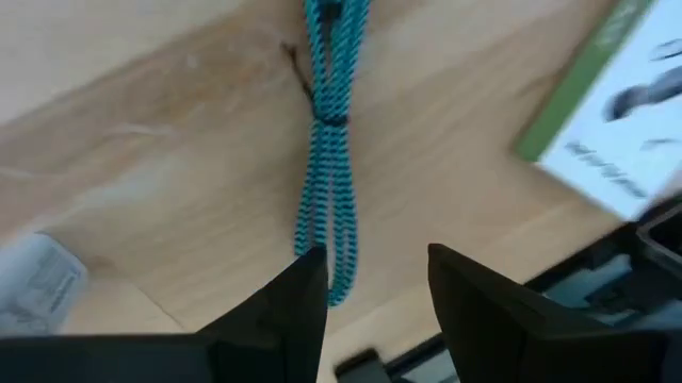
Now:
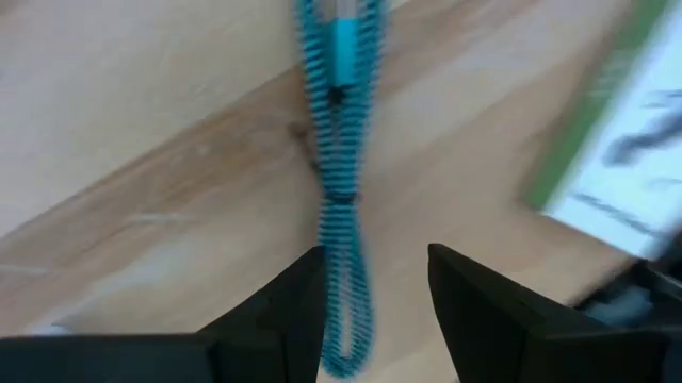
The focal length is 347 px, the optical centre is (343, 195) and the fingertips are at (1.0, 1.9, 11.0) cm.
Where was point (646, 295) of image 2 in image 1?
[628, 260]
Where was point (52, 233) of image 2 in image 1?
[40, 136]
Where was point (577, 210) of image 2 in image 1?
[571, 165]
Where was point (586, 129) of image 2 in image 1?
[591, 78]
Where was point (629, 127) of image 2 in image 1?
[634, 79]
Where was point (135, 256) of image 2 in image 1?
[123, 169]
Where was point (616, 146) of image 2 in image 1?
[617, 99]
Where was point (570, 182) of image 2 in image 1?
[568, 134]
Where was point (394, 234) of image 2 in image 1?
[384, 173]
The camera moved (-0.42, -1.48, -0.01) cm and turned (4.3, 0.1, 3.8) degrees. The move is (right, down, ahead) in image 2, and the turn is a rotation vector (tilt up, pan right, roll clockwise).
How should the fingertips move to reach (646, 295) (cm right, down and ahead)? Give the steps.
Same point in image 1: (628, 260)
Lens distortion: small
Corrected for the turn = (628, 260) rotated by (-4.3, -0.1, -3.8) degrees = (636, 268)
Disparity in y = 268 - 295 = -27 px
Pixels from centre = 268 - 195 = 73 px
Depth = (focal length * move down - pixels from centre * move ahead) / disparity = (347 * (-1.48) - 73 * (-0.01)) / (-27) = (-513.56 - (-0.73)) / (-27) = -512.83 / (-27) = 19.0 cm
Right of the camera ~ 16.8 cm
Down from the camera ~ 5.6 cm
From the fingertips = (right, down, depth) - fingertips = (16.8, 5.6, 19.0) - (1.0, 1.9, 11.0) = (15.8, 3.7, 8.0) cm
Between the fingers? no
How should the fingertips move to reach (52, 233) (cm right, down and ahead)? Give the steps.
Same point in image 1: (40, 136)
Lens distortion: small
Corrected for the turn = (40, 136) rotated by (-4.3, -0.1, -3.8) degrees = (39, 182)
Disparity in y = 182 - 233 = -51 px
Pixels from centre = 182 - 195 = -13 px
Depth = (focal length * move down - pixels from centre * move ahead) / disparity = (347 * (-1.48) - (-13) * (-0.01)) / (-51) = (-513.56 - 0.13) / (-51) = -513.69 / (-51) = 10.1 cm
Right of the camera = (x - centre x) * depth / focal length = (52 - 343) * 10.1 / 347 = -8.5 cm
Down from the camera = (y - centre y) * depth / focal length = (233 - 195) * 10.1 / 347 = 1.1 cm
From the fingertips = (right, down, depth) - fingertips = (-8.5, 1.1, 10.1) - (1.0, 1.9, 11.0) = (-9.5, -0.8, -0.9) cm
Between the fingers? no
